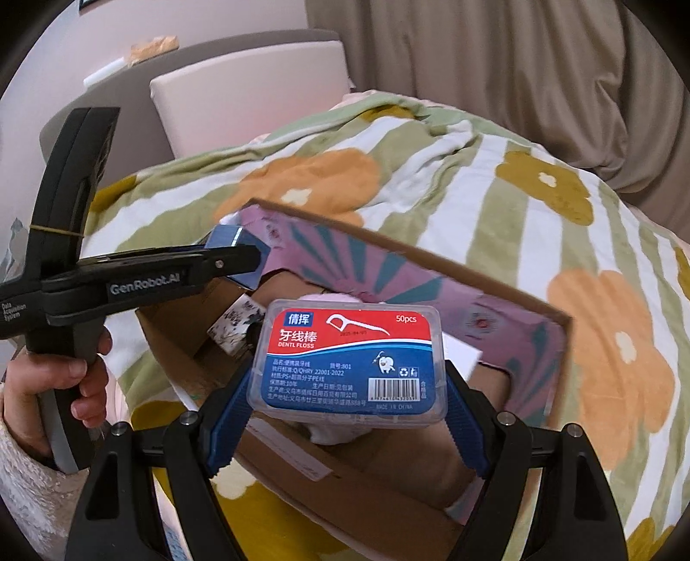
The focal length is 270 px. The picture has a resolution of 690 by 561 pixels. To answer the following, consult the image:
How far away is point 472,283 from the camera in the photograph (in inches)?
6.30

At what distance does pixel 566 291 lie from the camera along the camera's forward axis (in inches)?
9.93

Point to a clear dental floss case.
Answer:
[349, 358]

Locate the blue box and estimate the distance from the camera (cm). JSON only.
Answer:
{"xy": [229, 237], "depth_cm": 17.2}

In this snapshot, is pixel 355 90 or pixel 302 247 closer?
pixel 302 247

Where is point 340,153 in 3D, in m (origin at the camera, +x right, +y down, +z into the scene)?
(-0.007, -0.246, 0.415)

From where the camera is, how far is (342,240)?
21.7 cm

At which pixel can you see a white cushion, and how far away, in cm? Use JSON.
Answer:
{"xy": [246, 86], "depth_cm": 51.0}

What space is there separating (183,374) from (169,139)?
0.631 metres

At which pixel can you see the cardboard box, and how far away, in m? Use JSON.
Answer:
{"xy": [429, 258], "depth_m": 0.173}

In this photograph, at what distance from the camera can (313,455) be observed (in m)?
0.154

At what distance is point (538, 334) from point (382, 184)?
1.113ft

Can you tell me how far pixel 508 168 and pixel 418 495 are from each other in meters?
0.613

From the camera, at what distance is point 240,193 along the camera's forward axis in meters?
0.366

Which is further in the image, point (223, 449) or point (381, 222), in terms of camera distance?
point (381, 222)

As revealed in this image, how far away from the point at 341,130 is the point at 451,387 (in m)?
0.518

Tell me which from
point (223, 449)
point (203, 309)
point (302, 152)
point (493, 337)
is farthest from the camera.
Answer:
point (302, 152)

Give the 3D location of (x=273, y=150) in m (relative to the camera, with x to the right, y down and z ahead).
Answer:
(-0.137, -0.278, 0.443)

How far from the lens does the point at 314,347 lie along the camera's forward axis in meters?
0.102

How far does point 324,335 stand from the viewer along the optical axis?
0.105 meters

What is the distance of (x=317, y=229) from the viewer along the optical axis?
228 millimetres
